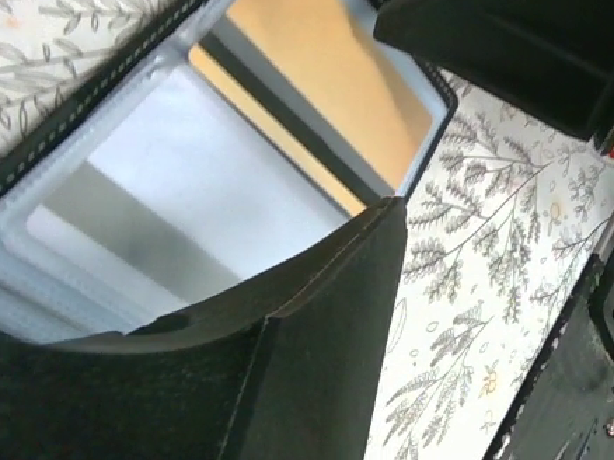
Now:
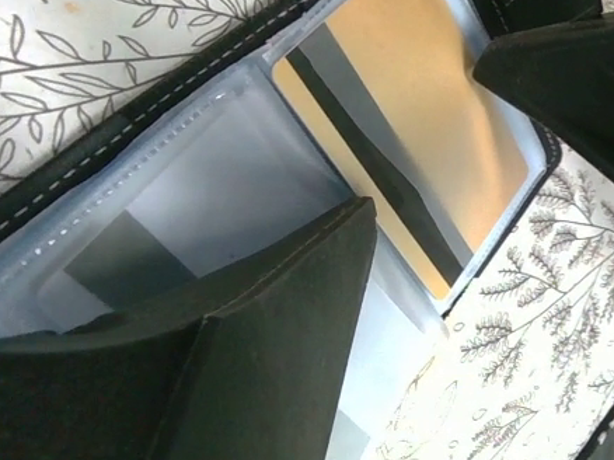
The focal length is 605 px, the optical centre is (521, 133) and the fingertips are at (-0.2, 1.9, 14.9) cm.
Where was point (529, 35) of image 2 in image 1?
out of view
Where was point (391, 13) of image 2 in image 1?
out of view
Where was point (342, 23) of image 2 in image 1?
[242, 10]
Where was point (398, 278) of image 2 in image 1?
[329, 212]
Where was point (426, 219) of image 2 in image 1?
[345, 165]
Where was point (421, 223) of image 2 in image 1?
[342, 169]
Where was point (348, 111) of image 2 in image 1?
[263, 81]
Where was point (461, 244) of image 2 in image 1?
[382, 183]
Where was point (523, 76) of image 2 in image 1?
[413, 29]
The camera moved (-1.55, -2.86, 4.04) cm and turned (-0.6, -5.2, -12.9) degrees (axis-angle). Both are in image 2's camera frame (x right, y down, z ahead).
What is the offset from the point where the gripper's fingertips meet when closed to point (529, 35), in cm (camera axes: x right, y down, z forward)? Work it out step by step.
Same point in image 1: out of view, so can't triangulate
Depth ~ 16.5 cm
Right of the camera = (x - centre x) * depth / focal length = (529 - 521) * 16.5 / 605 = 0.2 cm
Down from the camera = (y - centre y) * depth / focal length = (35 - 133) * 16.5 / 605 = -2.7 cm
From the fingertips = (right, down, depth) - fingertips = (0.2, -2.7, 16.5) - (-0.2, 1.9, 14.9) = (0.4, -4.6, 1.6) cm
Between the fingers? no
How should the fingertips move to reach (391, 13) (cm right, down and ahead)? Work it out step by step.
Same point in image 1: out of view, so can't triangulate
Depth ~ 15.0 cm
Right of the camera = (x - centre x) * depth / focal length = (391 - 521) * 15.0 / 605 = -3.2 cm
Down from the camera = (y - centre y) * depth / focal length = (13 - 133) * 15.0 / 605 = -3.0 cm
From the fingertips = (right, down, depth) - fingertips = (-3.2, -3.0, 15.0) - (-0.2, 1.9, 14.9) = (-3.0, -4.9, 0.1) cm
Between the fingers? no
